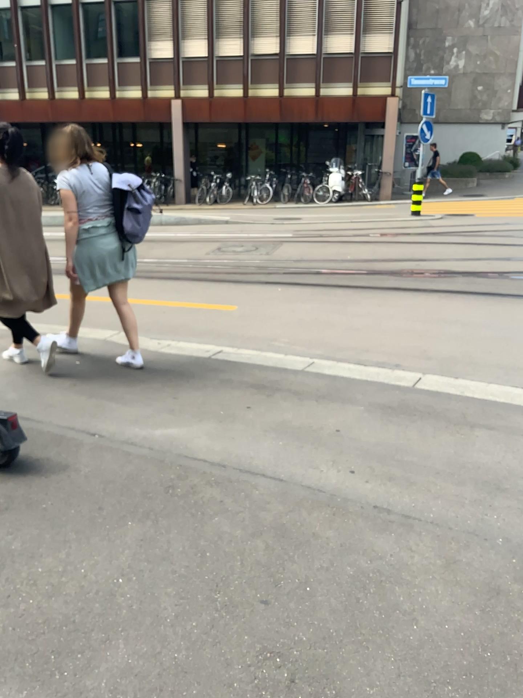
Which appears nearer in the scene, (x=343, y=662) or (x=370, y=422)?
(x=343, y=662)

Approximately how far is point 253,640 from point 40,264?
301 cm

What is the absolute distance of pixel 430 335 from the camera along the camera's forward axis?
476 centimetres

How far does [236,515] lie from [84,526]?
0.62m

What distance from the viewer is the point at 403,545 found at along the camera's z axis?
225cm

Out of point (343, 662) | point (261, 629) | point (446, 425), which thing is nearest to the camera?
point (343, 662)

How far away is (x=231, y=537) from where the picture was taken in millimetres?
2318

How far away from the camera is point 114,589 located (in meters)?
2.04

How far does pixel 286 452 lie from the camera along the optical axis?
2992 millimetres

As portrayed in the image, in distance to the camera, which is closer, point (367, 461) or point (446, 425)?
point (367, 461)

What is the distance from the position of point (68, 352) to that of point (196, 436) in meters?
1.81

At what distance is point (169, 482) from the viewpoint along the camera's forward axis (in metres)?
2.71

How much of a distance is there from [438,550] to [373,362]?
224cm

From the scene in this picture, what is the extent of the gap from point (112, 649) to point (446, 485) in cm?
160

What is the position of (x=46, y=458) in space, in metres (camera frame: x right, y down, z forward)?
(-1.07, 0.58, 2.93)

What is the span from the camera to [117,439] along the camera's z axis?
3.14m

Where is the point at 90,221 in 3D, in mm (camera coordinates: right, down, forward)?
(-1154, -815, 3963)

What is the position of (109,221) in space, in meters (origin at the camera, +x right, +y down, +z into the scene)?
(-1.05, -0.83, 4.06)

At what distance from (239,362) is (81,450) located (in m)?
1.61

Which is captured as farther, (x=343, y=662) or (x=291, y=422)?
(x=291, y=422)

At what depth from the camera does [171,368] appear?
427 cm

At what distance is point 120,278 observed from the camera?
413 cm

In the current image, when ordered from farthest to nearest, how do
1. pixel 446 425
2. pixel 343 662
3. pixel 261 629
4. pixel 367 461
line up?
pixel 446 425 > pixel 367 461 > pixel 261 629 > pixel 343 662
